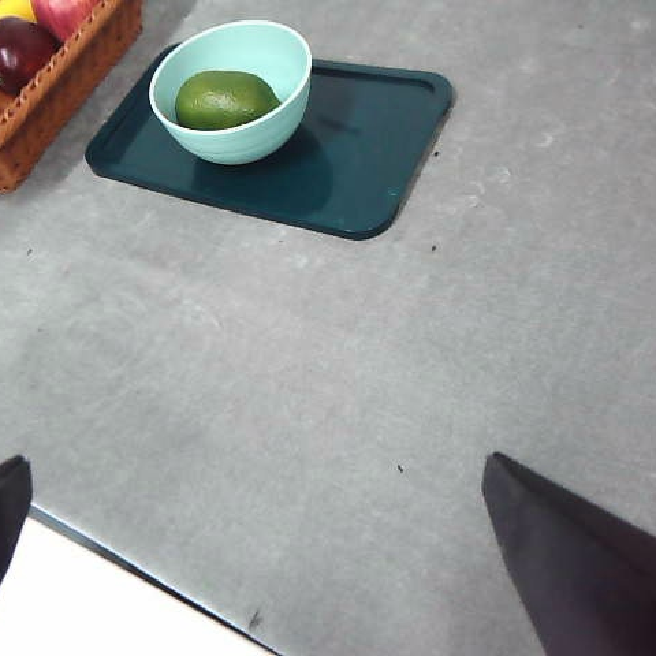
| lateral correction for the dark tray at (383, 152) | right |
| the avocado left/right of gripper | left |
| distance, fingertips to the teal bowl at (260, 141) (mm) | 346 |
